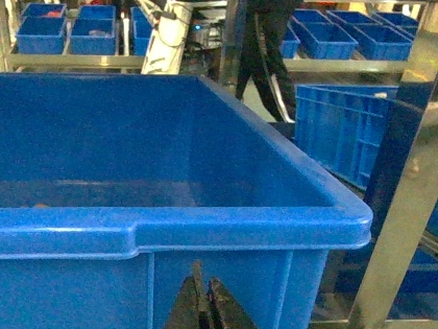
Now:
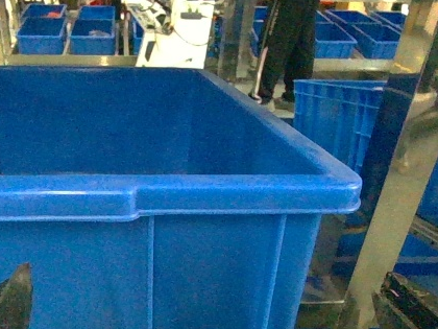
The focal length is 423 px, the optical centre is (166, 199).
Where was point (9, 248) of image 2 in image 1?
[3, 285]
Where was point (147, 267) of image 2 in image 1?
[147, 304]
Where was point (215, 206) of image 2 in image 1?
[219, 243]
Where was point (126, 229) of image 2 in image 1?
[125, 266]
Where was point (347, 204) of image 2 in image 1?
[357, 239]
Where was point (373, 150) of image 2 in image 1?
[380, 170]
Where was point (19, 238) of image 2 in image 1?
[13, 275]
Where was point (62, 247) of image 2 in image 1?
[58, 284]
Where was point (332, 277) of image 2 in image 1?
[336, 294]
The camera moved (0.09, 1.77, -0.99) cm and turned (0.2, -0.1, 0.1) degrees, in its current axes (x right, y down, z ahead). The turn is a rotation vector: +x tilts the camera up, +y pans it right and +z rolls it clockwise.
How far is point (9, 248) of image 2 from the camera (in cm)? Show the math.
In image 1: (3, 285)
Lens distortion: small
Corrected for the turn = (3, 285) rotated by (-0.2, 0.1, -0.1) degrees = (4, 287)
Parallax in y = 287 - 248 = 39 px
Pixels from centre = 287 - 199 = 88 px
Depth = (focal length · move down - pixels from centre · move ahead) / parallax = (423 · 1.77 - 88 · (-0.99)) / 39 = (748.71 - (-87.12)) / 39 = 835.83 / 39 = 21.4 cm
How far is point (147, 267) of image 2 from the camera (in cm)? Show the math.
In image 1: (147, 304)
Lens distortion: small
Corrected for the turn = (147, 304) rotated by (-0.2, 0.1, -0.1) degrees = (148, 306)
Parallax in y = 306 - 267 = 39 px
Pixels from centre = 306 - 199 = 107 px
Depth = (focal length · move down - pixels from centre · move ahead) / parallax = (423 · 1.77 - 107 · (-0.99)) / 39 = (748.71 - (-105.93)) / 39 = 854.64 / 39 = 21.9 cm
